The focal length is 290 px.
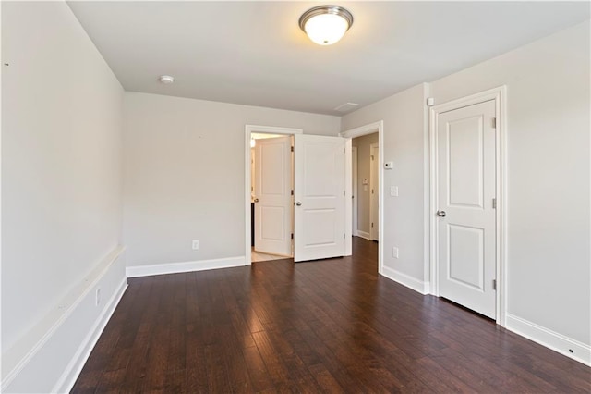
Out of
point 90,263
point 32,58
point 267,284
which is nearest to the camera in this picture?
point 32,58

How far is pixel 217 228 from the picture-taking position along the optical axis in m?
4.04

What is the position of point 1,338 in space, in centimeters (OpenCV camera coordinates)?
(-119, 57, 115)

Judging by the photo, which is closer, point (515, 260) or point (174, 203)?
point (515, 260)

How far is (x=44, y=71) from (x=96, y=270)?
1.52 m

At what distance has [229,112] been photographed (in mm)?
4070

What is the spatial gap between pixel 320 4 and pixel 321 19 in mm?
89

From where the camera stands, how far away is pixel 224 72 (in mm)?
2887

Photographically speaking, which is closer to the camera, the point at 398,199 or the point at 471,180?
the point at 471,180

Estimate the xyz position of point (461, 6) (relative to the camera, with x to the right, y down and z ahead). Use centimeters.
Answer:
(104, -120, 180)

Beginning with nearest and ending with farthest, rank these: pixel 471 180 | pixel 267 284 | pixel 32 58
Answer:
1. pixel 32 58
2. pixel 471 180
3. pixel 267 284

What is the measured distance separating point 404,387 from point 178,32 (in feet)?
9.25

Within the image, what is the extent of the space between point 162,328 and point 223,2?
8.13 ft

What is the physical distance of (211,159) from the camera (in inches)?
157

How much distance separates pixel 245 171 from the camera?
416 cm

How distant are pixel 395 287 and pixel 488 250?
3.65ft

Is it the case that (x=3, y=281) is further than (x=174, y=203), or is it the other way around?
(x=174, y=203)

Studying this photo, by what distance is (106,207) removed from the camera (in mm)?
2740

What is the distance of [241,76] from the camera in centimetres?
298

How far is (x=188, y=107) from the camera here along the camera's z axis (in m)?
3.85

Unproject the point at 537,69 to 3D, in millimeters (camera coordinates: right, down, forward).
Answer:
(1882, -986, 2217)

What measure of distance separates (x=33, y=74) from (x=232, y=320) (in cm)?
215

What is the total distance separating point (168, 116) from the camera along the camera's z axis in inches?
148
